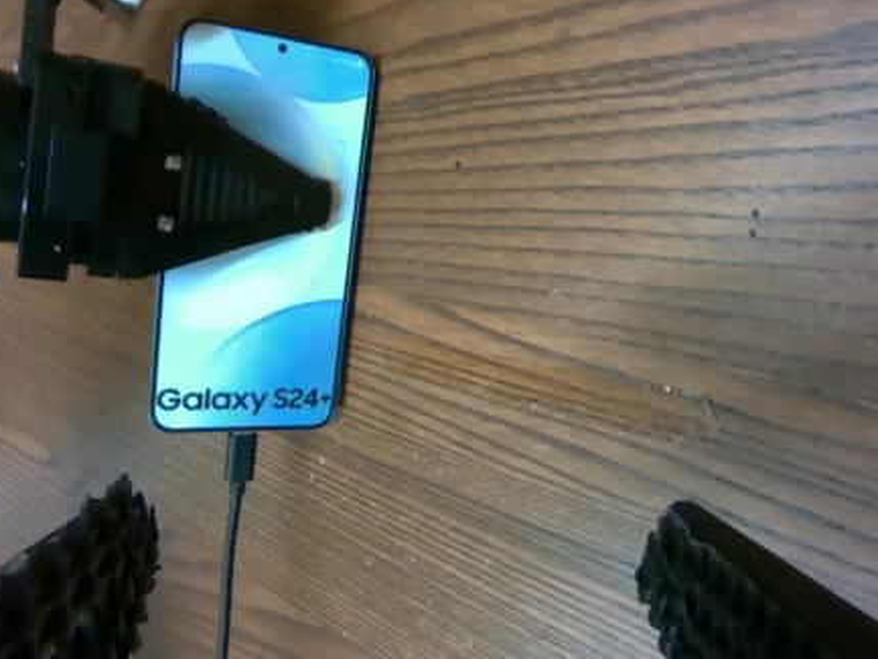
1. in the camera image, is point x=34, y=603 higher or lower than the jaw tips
Lower.
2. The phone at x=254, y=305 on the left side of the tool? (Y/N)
Y.
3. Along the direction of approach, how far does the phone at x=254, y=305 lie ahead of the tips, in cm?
16.6
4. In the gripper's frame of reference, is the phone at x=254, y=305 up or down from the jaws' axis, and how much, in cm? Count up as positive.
-4.4
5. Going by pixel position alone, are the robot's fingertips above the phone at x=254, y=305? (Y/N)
N.
